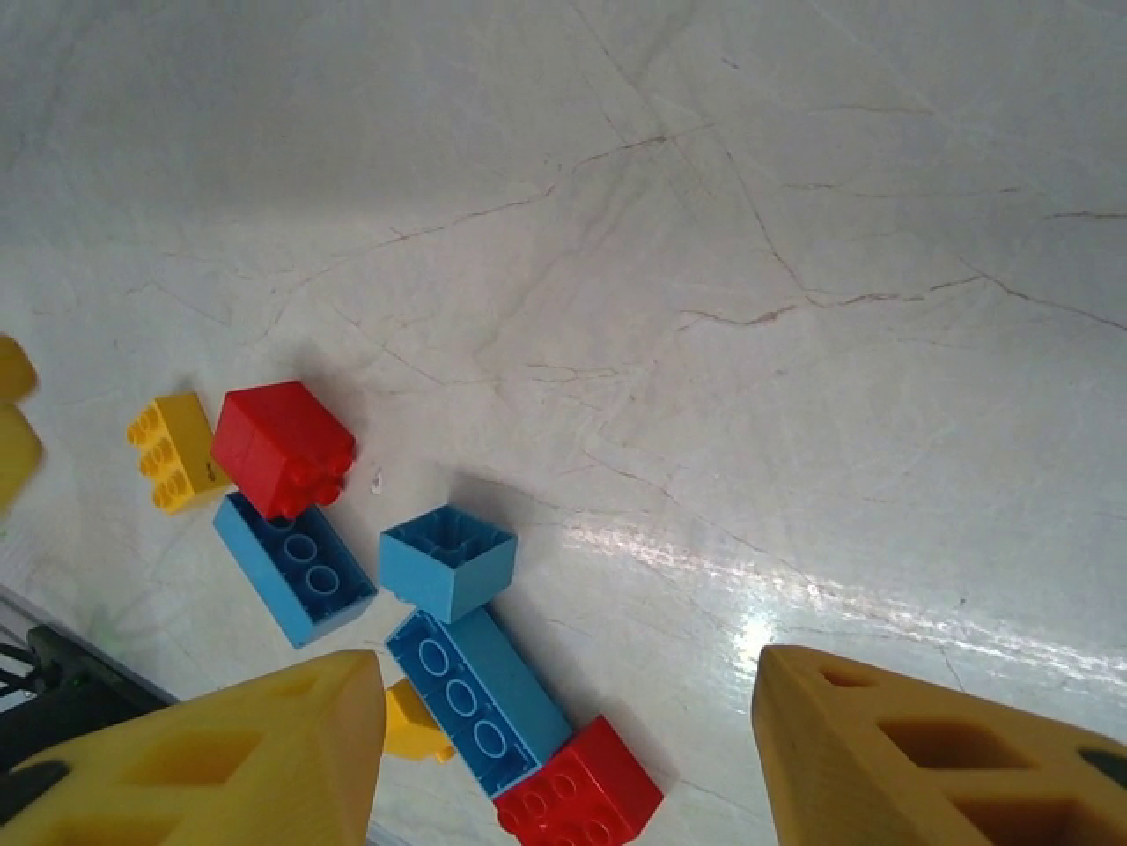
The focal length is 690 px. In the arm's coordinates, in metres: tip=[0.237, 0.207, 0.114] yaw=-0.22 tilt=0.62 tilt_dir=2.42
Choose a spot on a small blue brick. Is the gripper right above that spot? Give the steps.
Small blue brick: at (449, 561)
Going straight down, the gripper lands at: (778, 501)
Gap right in the picture ~ -0.091 m
Gap up in the picture ~ -0.027 m
Picture right, in the arm's axes = (cos(yaw), sin(yaw)) = (cos(-0.22), sin(-0.22)) = (0.976, -0.218)
Picture up, in the arm's axes = (-sin(yaw), cos(yaw)) = (0.218, 0.976)
Move = gap right * picture right + gap up * picture up = -0.091 * (0.976, -0.218) + (-0.027) * (0.218, 0.976) = (-0.095, -0.007) m
Target = tip + move = (0.237, 0.207) + (-0.095, -0.007) = (0.142, 0.200) m
Length of the move = sqrt((-0.095)**2 + (-0.007)**2) = 0.095 m
Lined up (within 0.02 m)? 0.095 >= 0.02, so no
